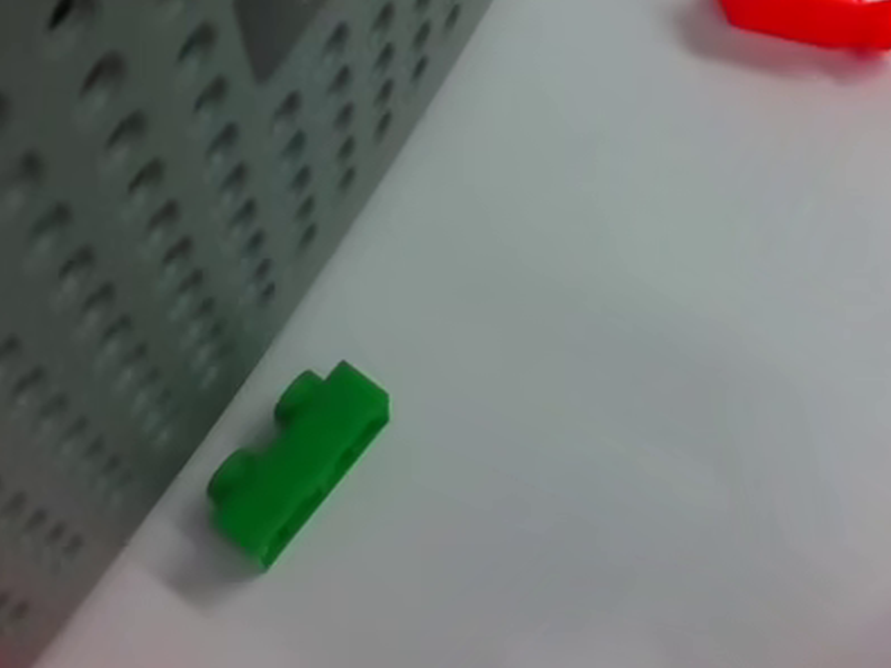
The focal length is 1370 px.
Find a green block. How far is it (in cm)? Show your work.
Pixel: (293, 464)
Edge pixels: (226, 539), (362, 373)
Span in pixels = sqrt((362 - 226)^2 + (539 - 373)^2) = 215 px
Actual span ≈ 3.2 cm
Depth = focal length * actual span / span in pixels = 1370 * 3.2 / 215 = 20.4 cm
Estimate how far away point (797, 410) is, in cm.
22.4
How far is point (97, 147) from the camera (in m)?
0.113
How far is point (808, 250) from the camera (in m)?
0.234
